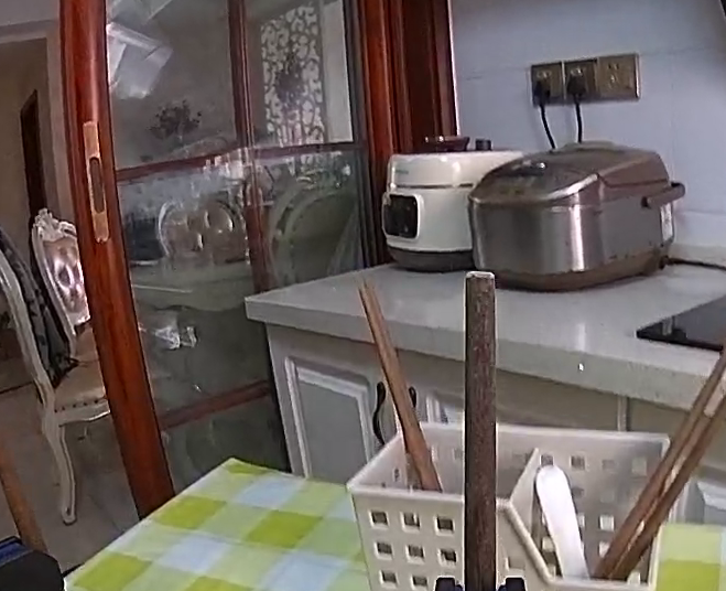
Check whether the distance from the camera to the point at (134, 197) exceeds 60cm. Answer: yes
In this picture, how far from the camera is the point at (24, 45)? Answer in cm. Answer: I'd estimate 469.5cm.
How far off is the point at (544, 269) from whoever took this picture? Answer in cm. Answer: Around 97.3cm.
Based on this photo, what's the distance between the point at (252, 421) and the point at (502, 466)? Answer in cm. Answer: Around 118.9cm, point to point.
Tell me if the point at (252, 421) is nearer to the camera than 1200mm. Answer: no
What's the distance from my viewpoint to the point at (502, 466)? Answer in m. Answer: It's about 0.363m away.
